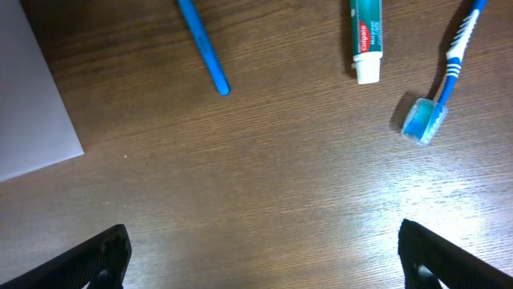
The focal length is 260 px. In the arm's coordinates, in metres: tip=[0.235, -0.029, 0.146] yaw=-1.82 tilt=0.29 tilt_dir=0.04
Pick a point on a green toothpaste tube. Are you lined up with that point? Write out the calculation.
Green toothpaste tube: pixel (373, 54)
Spot straight below the gripper: (269, 154)
Gap right in the image ~ 0.082 m
Gap up in the image ~ 0.087 m
Image right, in the arm's axes = (cos(yaw), sin(yaw)) = (cos(-1.82), sin(-1.82)) = (-0.247, -0.969)
Image up, in the arm's axes = (-sin(yaw), cos(yaw)) = (0.969, -0.247)
Move = gap right * image right + gap up * image up = 0.082 * (-0.247, -0.969) + 0.087 * (0.969, -0.247) = (0.064, -0.101) m
New position = tip + move = (0.235, -0.029) + (0.064, -0.101) = (0.299, -0.130) m
Distance to move = sqrt(0.064**2 + (-0.101)**2) = 0.120 m
Lined up (within 0.02 m)? 0.120 >= 0.02, so no
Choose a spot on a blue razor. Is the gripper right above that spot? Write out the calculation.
Blue razor: pixel (191, 15)
Spot straight below the gripper: (269, 154)
Gap right in the image ~ -0.066 m
Gap up in the image ~ 0.121 m
Image right, in the arm's axes = (cos(yaw), sin(yaw)) = (cos(-1.82), sin(-1.82)) = (-0.247, -0.969)
Image up, in the arm's axes = (-sin(yaw), cos(yaw)) = (0.969, -0.247)
Move = gap right * image right + gap up * image up = -0.066 * (-0.247, -0.969) + 0.121 * (0.969, -0.247) = (0.134, 0.034) m
New position = tip + move = (0.235, -0.029) + (0.134, 0.034) = (0.369, 0.005) m
Distance to move = sqrt(0.134**2 + 0.034**2) = 0.138 m
Lined up (within 0.02 m)? 0.138 >= 0.02, so no
